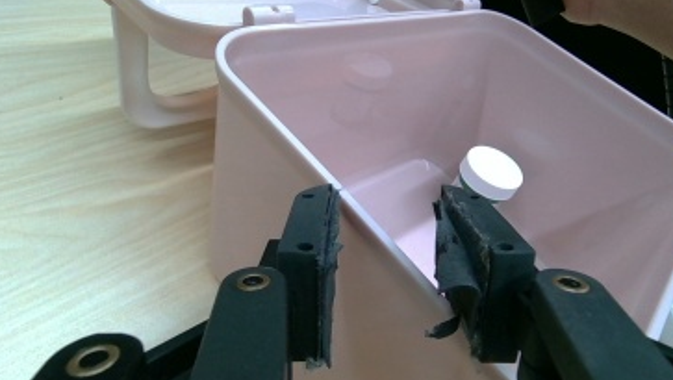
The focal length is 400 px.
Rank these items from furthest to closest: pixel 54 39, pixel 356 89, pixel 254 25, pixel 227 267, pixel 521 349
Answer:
pixel 54 39
pixel 356 89
pixel 227 267
pixel 254 25
pixel 521 349

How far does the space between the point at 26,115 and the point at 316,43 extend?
0.200m

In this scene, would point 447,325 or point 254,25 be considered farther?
point 254,25

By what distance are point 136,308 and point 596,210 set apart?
27.1 cm

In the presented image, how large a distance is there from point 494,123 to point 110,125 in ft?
0.869

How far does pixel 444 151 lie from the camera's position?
1.059 ft

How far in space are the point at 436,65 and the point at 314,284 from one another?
21.9 centimetres

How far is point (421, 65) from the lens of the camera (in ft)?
0.818

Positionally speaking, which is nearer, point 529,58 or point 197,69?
point 529,58

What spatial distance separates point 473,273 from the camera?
7.9cm

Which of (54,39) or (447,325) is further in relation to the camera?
(54,39)

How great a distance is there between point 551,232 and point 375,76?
0.165 meters

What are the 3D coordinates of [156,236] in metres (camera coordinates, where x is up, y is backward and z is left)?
(-0.026, -0.226, 0.099)

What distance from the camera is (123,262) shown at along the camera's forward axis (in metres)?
0.210

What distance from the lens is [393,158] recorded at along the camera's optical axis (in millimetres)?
313

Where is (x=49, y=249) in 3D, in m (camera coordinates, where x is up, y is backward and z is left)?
(-0.030, -0.204, 0.143)

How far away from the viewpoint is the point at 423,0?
303 millimetres

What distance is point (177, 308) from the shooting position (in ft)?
0.661

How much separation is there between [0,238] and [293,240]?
7.82 inches

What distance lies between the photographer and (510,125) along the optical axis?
27.9 cm

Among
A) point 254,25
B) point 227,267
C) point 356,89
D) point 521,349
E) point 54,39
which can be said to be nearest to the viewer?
point 521,349

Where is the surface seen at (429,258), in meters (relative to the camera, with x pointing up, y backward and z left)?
(-0.046, -0.268, -0.063)

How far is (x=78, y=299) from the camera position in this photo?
0.630 feet
